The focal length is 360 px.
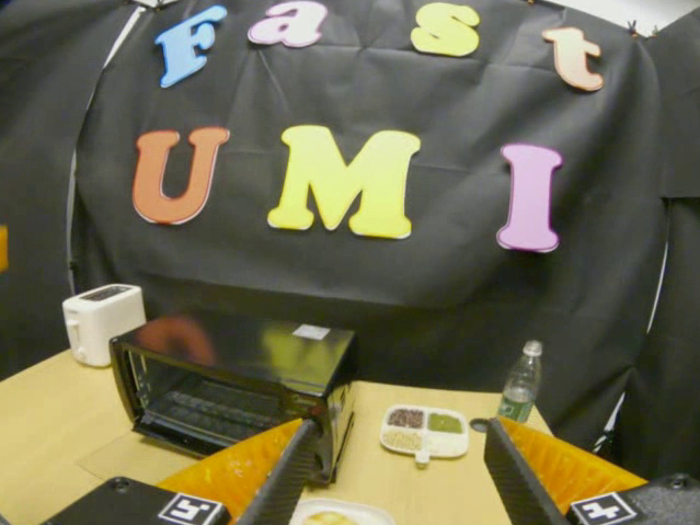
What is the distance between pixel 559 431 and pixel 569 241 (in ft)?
2.097

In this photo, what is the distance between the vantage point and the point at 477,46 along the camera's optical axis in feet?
2.574

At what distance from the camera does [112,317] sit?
708 millimetres

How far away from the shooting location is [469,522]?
339 millimetres

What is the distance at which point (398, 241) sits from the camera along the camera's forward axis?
2.693 feet

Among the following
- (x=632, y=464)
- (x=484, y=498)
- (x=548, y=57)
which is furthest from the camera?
(x=548, y=57)

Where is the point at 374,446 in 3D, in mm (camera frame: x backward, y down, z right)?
(-532, 360, 33)

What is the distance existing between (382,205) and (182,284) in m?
0.577

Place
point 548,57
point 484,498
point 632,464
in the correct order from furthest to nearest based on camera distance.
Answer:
point 548,57
point 632,464
point 484,498

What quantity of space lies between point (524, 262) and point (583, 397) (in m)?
0.501

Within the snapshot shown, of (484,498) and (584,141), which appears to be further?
(584,141)

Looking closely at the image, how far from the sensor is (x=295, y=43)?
32.81 inches

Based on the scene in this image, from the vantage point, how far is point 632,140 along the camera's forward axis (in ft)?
2.378

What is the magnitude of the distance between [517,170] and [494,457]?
0.824 meters

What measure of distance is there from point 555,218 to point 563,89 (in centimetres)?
45.4

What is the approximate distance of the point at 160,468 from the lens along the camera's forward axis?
0.396 metres

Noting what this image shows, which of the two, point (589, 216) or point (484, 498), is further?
point (589, 216)

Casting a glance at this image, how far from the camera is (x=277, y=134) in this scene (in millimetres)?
841

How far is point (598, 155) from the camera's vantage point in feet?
2.439

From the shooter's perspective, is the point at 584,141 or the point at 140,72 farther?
the point at 140,72

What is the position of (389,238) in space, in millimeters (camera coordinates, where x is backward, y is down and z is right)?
(-824, -65, 92)

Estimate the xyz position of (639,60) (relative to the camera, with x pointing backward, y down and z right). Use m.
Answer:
(-0.685, -0.829, 0.939)

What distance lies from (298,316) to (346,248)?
221 mm
